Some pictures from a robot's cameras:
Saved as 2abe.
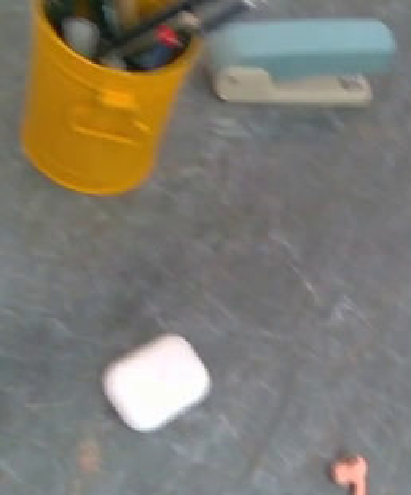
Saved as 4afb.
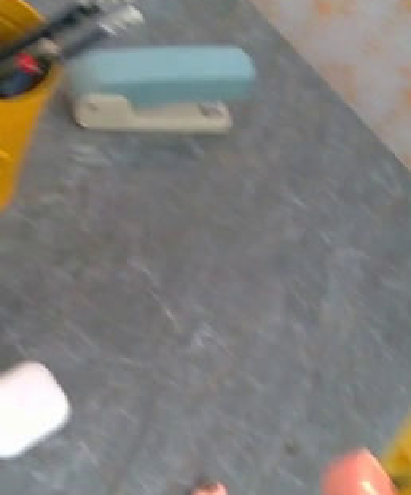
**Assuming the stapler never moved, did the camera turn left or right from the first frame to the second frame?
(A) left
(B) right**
B

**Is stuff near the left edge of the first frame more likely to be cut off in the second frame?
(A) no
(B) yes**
B

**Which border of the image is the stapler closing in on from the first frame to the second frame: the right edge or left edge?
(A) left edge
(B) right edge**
A

